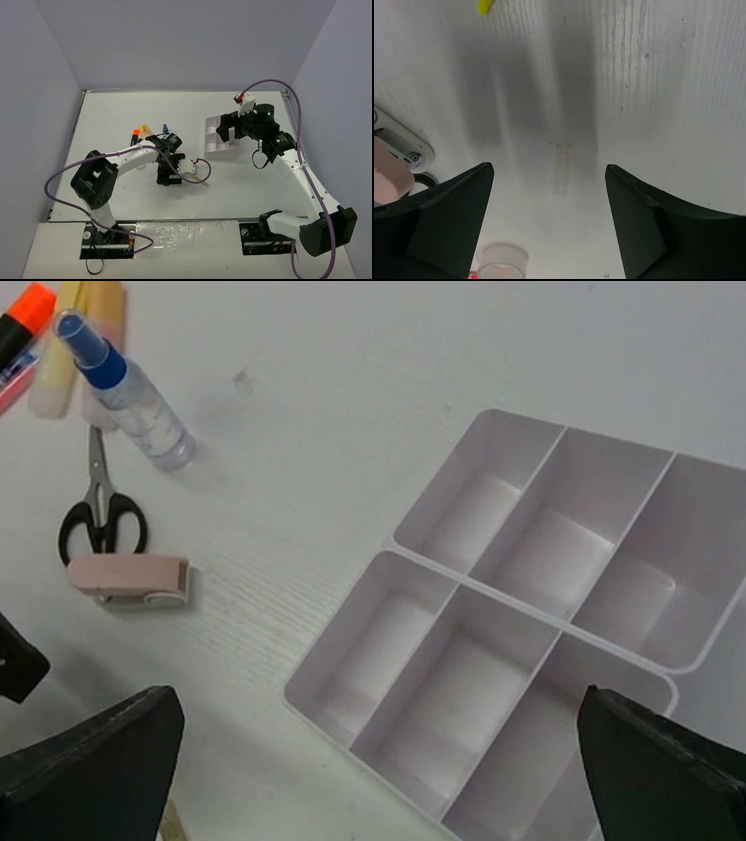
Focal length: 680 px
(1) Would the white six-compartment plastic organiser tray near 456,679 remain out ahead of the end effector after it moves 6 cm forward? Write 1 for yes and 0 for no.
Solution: 1
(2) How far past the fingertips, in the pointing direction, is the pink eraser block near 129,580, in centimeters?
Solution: 18.7
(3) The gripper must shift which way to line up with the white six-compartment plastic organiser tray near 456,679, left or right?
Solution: right
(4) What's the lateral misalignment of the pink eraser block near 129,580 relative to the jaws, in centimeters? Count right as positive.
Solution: -14.5
